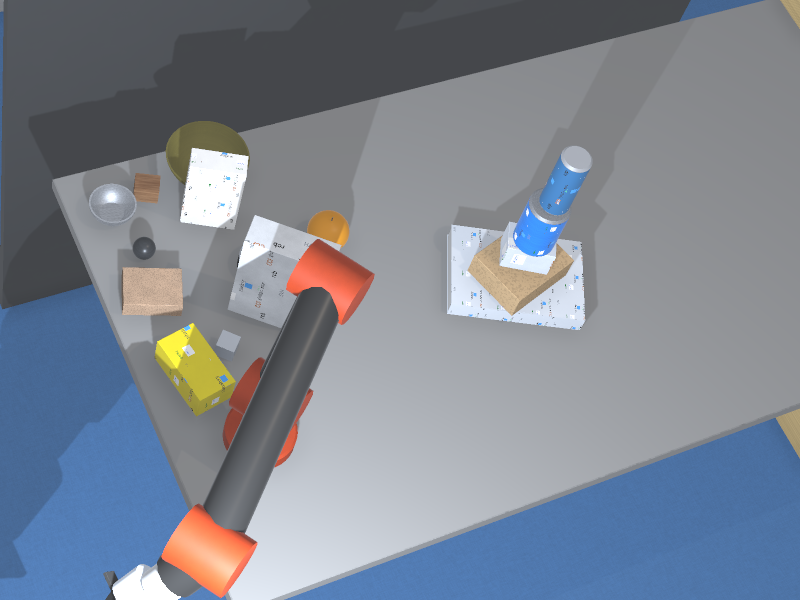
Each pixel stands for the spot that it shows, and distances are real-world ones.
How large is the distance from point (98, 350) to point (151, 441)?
246mm

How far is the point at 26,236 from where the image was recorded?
3471 mm

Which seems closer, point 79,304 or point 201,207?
point 201,207

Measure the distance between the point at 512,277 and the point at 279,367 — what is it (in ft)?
2.090

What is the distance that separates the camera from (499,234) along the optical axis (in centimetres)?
302.4

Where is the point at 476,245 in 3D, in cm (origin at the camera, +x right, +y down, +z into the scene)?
(13.7, -9.7, 300.1)

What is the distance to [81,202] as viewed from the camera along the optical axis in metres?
2.914

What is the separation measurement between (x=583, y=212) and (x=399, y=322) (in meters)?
0.449

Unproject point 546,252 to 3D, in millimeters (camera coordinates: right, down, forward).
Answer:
(251, -81, 2870)

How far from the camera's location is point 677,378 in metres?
2.987

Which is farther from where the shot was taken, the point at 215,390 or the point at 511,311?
the point at 511,311

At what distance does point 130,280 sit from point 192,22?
557mm

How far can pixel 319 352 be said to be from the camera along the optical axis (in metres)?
2.447

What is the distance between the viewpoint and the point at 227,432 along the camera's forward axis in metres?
2.711

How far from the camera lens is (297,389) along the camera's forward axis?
241.2 centimetres

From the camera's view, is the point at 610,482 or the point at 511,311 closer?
the point at 511,311

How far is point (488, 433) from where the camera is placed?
2.850 meters
